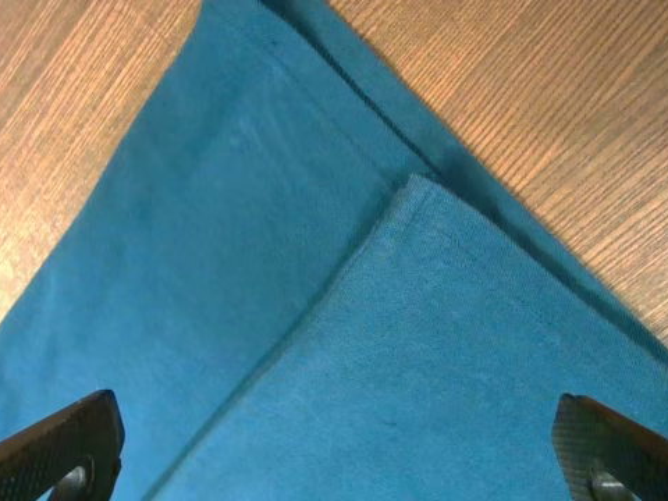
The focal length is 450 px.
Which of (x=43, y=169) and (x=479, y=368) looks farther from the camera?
(x=43, y=169)

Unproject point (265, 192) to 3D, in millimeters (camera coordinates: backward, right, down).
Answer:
(-242, -36, -31)

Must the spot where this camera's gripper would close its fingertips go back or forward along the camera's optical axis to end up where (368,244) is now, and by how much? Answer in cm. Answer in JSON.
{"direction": "forward", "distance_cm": 13.1}

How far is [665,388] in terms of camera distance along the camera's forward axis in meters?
0.189

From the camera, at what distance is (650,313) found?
0.623 feet

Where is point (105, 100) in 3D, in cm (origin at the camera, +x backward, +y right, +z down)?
(-27.0, -13.6, -8.9)

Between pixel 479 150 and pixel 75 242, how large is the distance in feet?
0.803

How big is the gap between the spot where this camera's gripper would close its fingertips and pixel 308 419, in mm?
160

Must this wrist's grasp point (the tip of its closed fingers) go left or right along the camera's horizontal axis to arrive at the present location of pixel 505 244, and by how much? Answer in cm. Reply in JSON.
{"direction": "right", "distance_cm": 7.6}

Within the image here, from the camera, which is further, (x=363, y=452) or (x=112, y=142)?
(x=112, y=142)

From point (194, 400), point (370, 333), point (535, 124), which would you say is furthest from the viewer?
point (194, 400)

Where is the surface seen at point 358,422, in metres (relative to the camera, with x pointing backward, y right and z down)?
(-0.235, 0.013, 0.090)

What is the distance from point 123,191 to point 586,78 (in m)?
0.250

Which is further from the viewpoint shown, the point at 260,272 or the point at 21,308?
the point at 21,308

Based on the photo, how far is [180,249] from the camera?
10.27 inches

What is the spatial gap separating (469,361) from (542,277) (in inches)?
2.04

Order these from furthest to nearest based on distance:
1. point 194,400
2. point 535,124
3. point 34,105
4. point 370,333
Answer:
point 34,105 → point 194,400 → point 370,333 → point 535,124

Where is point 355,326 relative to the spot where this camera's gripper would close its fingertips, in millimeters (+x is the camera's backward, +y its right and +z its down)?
(-136, 8, 4)

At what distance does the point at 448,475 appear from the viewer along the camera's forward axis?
22.2 cm

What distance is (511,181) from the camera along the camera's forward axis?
8.01 inches

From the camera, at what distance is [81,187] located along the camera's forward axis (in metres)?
0.281

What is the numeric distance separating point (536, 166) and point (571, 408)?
0.453ft

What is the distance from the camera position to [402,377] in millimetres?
225

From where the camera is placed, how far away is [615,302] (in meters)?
0.193

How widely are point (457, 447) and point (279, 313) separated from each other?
11.3 cm

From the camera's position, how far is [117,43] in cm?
26.4

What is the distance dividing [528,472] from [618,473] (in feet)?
0.519
